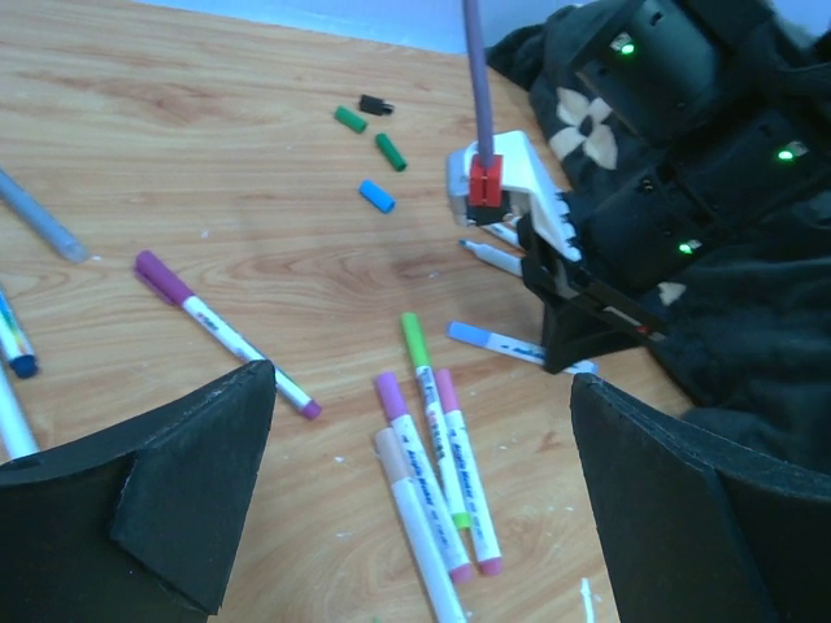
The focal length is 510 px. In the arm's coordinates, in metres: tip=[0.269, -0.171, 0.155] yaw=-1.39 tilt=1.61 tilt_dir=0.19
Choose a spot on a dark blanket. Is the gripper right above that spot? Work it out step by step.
Dark blanket: at (745, 351)
Going straight down, the gripper lands at: (317, 535)
Error right in the picture ~ 0.273 m
Error up in the picture ~ 0.142 m
Picture right, in the arm's axes = (cos(yaw), sin(yaw)) = (cos(-1.39), sin(-1.39)) = (0.180, -0.984)
Picture up, in the arm's axes = (-sin(yaw), cos(yaw)) = (0.984, 0.180)
Move = error right * picture right + error up * picture up = 0.273 * (0.180, -0.984) + 0.142 * (0.984, 0.180) = (0.189, -0.243) m
Target = tip + move = (0.269, -0.171) + (0.189, -0.243) = (0.458, -0.414) m
Length of the move = sqrt(0.189**2 + (-0.243)**2) = 0.308 m
Lined up (within 0.02 m)? 0.308 >= 0.02, so no
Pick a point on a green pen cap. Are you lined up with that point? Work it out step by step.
Green pen cap: at (413, 336)
Going straight down, the gripper lands at: (317, 535)
Error right in the picture ~ 0.041 m
Error up in the picture ~ 0.130 m
Picture right, in the arm's axes = (cos(yaw), sin(yaw)) = (cos(-1.39), sin(-1.39)) = (0.180, -0.984)
Picture up, in the arm's axes = (-sin(yaw), cos(yaw)) = (0.984, 0.180)
Move = error right * picture right + error up * picture up = 0.041 * (0.180, -0.984) + 0.130 * (0.984, 0.180) = (0.135, -0.017) m
Target = tip + move = (0.269, -0.171) + (0.135, -0.017) = (0.404, -0.188) m
Length of the move = sqrt(0.135**2 + (-0.017)**2) = 0.136 m
Lined up (within 0.02 m)? 0.136 >= 0.02, so no
